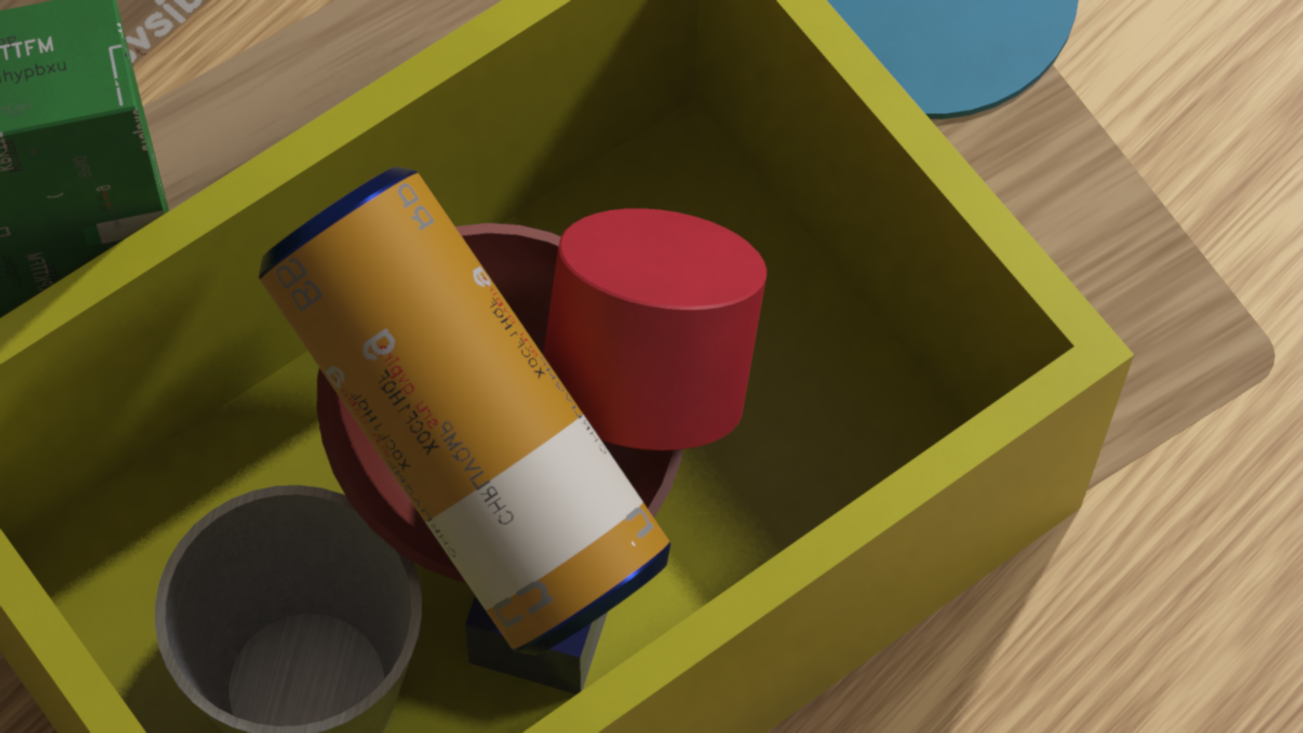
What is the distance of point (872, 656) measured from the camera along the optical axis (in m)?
1.09

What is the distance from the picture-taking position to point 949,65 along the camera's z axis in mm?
1168

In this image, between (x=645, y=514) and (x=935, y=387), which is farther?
(x=935, y=387)

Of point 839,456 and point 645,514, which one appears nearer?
point 645,514

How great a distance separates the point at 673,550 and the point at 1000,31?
0.707ft

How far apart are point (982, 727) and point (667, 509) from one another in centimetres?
12.0

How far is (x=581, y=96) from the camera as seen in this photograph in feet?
3.62

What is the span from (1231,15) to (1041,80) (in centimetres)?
7.0

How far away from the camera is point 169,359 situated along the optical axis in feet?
3.49

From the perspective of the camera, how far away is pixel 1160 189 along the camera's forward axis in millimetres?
1156

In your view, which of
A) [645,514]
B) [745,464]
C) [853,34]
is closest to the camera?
[645,514]

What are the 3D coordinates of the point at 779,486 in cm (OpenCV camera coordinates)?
(4.0, 3.8, 110.8)

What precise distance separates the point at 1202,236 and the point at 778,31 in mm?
179

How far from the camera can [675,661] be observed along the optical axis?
3.153 feet

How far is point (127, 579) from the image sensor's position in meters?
1.09

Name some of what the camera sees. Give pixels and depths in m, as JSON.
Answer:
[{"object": "can", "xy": [464, 410], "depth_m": 0.952}]

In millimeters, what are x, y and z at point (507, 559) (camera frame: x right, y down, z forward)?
(-39, 53, 956)

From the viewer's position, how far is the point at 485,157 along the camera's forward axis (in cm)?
109.4
